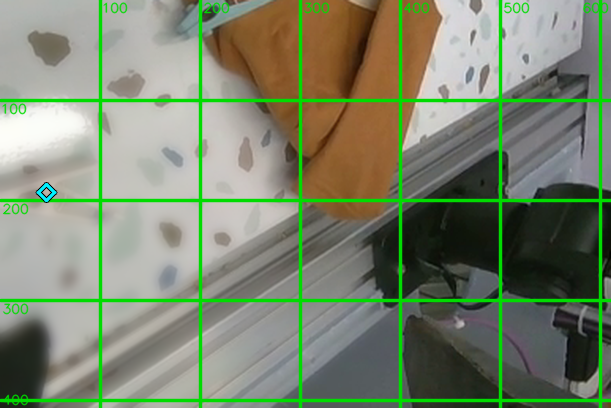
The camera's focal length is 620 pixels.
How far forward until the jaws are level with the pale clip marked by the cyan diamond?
Approximately 4.6 in.
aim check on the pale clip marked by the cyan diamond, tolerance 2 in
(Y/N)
N.
